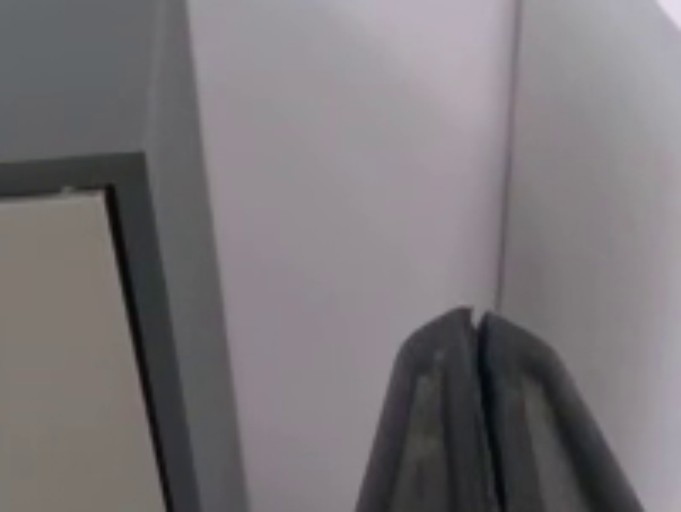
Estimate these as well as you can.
am i right that pixel (587,344) is further from camera than pixel (86,184)
A) No
B) Yes
Answer:
B
am i right that pixel (431,266) is further from camera than pixel (408,5)
A) No
B) Yes
Answer:
B
am i right that pixel (655,242) is further from camera than pixel (154,83)
A) Yes
B) No
Answer:
A
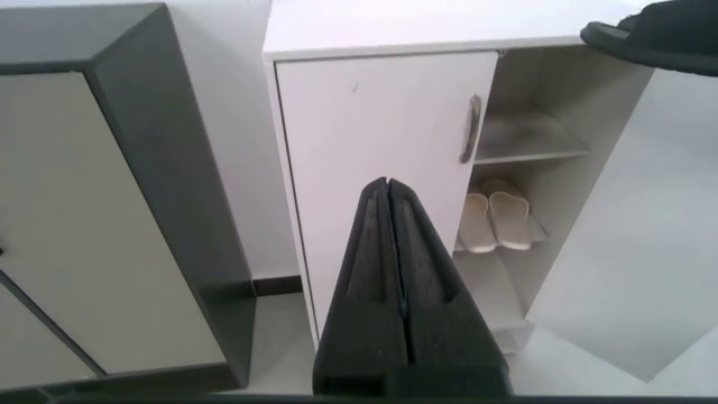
am i right that pixel (22,367) is further from camera than pixel (266,349)
A) Yes
B) No
Answer:
B
am i right that pixel (377,90) is further from camera than pixel (439,194)
A) No
B) Yes
Answer:
A
am i right that pixel (681,306) is further from camera than pixel (99,76)
A) No
B) Yes
Answer:
B
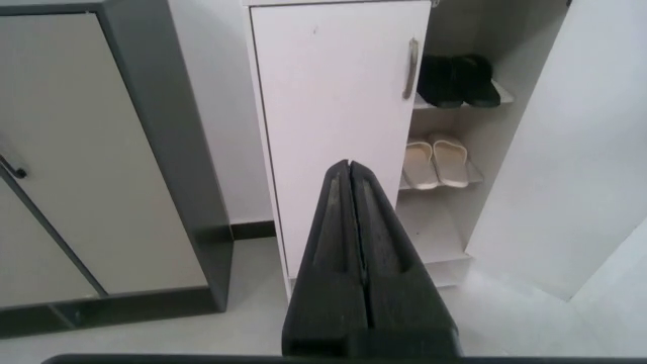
am i right that pixel (500,95) is further from camera than pixel (15,335)
A) No
B) Yes
Answer:
A
am i right that pixel (211,302) is further from camera than pixel (339,58)
A) No
B) Yes
Answer:
B
am i right that pixel (476,57) is further from camera than pixel (134,220)
A) No
B) Yes
Answer:
B
